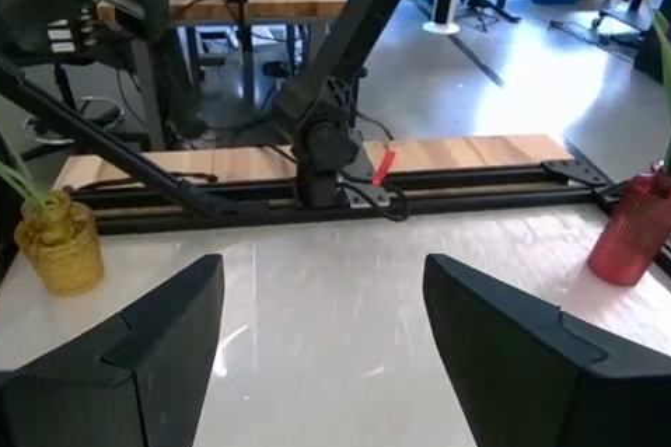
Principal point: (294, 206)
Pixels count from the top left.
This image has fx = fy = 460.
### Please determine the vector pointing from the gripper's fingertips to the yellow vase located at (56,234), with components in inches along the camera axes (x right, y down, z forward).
(-9.3, 0.5, 12.8)

